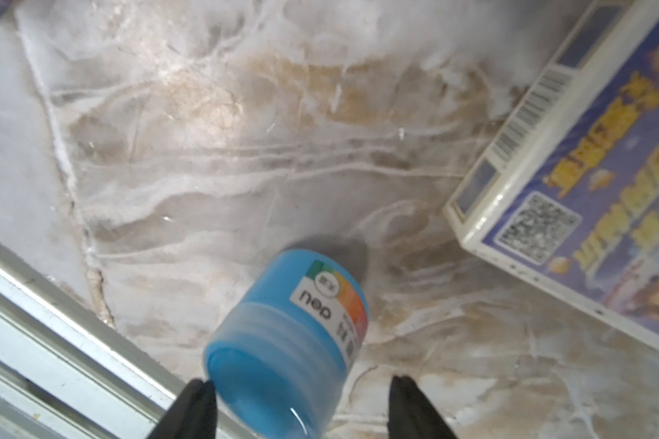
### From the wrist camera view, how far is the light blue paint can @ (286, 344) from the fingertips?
0.016 metres from the fingertips.

